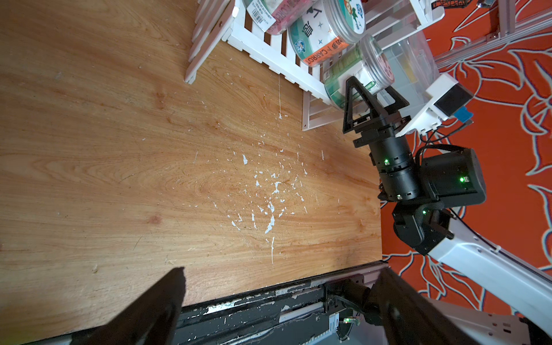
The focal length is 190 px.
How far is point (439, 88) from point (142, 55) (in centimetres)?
42.9

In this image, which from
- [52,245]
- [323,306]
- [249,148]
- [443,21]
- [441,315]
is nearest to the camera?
[441,315]

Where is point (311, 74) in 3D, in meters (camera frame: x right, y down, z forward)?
(0.057, -0.153, 0.341)

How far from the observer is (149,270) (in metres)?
0.263

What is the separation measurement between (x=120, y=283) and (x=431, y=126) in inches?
18.45

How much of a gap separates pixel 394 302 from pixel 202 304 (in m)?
0.321

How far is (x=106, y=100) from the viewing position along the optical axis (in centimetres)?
25.2

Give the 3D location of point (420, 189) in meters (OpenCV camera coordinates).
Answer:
(0.217, 0.032, 0.297)

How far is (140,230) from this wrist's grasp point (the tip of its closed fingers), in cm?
25.3

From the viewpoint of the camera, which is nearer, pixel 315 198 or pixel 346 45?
pixel 346 45

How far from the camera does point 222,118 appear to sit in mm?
357

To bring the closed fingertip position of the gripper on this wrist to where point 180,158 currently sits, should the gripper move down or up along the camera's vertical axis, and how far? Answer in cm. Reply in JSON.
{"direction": "up", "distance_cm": 6.3}

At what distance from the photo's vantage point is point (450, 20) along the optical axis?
623 millimetres

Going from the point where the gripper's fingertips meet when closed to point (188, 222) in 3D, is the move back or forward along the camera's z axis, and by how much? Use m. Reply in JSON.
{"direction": "forward", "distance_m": 0.207}

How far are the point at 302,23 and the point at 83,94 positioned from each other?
0.991 feet

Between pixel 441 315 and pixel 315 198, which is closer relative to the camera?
pixel 441 315

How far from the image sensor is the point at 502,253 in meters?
0.284

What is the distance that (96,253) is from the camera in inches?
9.14

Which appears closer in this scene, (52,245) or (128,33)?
(52,245)

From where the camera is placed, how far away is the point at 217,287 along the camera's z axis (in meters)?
0.322

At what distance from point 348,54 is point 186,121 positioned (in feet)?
0.920

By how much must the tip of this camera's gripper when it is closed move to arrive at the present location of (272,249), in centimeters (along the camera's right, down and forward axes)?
(-1.3, 11.1, 30.8)

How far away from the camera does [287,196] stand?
1.452 feet

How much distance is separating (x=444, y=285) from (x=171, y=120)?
2.879 feet

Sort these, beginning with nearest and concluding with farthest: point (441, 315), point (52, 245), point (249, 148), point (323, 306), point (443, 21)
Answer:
point (441, 315), point (52, 245), point (249, 148), point (323, 306), point (443, 21)

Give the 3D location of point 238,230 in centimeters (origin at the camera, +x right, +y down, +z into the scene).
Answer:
(-7.4, 11.0, 35.7)

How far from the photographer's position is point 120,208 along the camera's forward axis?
0.822ft
